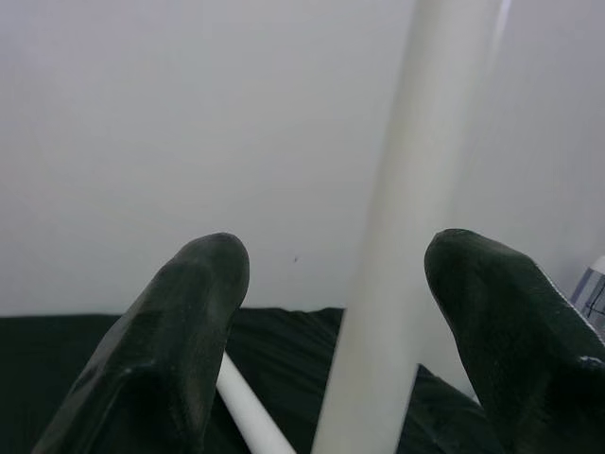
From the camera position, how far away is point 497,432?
2.70 inches

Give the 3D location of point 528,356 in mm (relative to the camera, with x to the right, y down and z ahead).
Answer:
(37, 20, 61)

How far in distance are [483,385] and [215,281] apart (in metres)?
0.06

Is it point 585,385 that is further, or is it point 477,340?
point 477,340

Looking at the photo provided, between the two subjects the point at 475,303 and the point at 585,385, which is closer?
the point at 585,385

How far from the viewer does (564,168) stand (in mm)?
853

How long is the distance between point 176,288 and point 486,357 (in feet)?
0.20

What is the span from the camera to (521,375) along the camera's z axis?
0.06m

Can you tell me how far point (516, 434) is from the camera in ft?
0.22

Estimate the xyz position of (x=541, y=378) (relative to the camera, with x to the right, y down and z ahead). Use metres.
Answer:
(0.037, 0.023, 0.059)

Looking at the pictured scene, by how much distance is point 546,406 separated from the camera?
60 mm

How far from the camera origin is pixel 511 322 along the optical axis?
0.215 feet

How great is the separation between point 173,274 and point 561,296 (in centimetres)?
6.9

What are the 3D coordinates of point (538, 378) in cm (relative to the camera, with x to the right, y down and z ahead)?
(3.7, 2.3, 6.0)

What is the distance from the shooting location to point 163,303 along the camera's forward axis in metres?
0.07

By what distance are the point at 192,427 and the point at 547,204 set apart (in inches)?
39.10

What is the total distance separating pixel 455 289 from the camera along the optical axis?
0.09 m

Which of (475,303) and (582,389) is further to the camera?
(475,303)

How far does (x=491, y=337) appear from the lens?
2.82 inches
